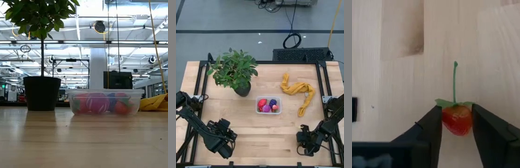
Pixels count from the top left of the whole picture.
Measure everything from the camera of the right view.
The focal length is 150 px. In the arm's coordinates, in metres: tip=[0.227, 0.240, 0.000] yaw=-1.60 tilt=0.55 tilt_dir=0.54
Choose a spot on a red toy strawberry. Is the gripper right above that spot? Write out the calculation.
Red toy strawberry: pixel (456, 122)
Spot straight below the gripper: (456, 110)
Gap right in the picture: about 0.001 m
Gap up in the picture: about -0.008 m
Picture right, in the arm's axes = (cos(yaw), sin(yaw)) = (cos(-1.60), sin(-1.60)) = (-0.029, -1.000)
Picture up, in the arm's axes = (-sin(yaw), cos(yaw)) = (1.000, -0.029)
Move = gap right * picture right + gap up * picture up = 0.001 * (-0.029, -1.000) + (-0.008) * (1.000, -0.029) = (-0.008, -0.001) m
Goal = tip + move = (0.227, 0.240) + (-0.008, -0.001) = (0.219, 0.239) m
Length of the move = sqrt((-0.008)^2 + (-0.001)^2) = 0.008 m
Lined up (within 0.02 m)? 0.008 < 0.02, so yes
